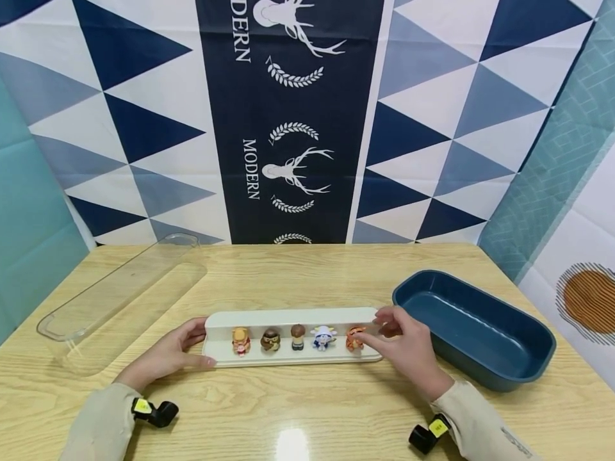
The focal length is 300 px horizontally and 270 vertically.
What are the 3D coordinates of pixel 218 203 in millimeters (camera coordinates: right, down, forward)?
(-210, -71, 720)

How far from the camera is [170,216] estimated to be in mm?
732

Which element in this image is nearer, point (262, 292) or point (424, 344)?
point (424, 344)

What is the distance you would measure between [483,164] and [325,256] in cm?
42.3

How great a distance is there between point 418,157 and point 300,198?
0.28 metres

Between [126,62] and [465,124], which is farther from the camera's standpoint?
[465,124]

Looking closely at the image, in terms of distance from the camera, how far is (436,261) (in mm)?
749

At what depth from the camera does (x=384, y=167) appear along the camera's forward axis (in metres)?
0.67

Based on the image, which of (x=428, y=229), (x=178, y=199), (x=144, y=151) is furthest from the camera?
(x=428, y=229)

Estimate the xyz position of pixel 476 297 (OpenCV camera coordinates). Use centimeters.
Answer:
(32.5, 14.2, 58.1)

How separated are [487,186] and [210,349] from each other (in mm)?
688

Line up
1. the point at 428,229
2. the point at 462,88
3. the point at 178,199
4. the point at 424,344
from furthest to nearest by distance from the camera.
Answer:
the point at 428,229 > the point at 178,199 > the point at 462,88 > the point at 424,344

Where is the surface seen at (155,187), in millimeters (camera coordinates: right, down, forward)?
(-338, -108, 679)

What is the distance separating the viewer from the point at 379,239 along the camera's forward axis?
2.677ft

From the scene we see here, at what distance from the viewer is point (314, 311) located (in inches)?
23.09

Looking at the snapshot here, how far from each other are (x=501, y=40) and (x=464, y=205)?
1.194ft

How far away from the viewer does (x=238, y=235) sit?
2.569 ft

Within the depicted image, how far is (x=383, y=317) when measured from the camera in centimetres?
48.5

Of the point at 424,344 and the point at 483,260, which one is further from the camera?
the point at 483,260

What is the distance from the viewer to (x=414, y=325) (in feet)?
1.44

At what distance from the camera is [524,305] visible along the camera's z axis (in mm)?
599

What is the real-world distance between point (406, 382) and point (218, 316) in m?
0.33

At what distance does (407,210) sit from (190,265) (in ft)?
1.78
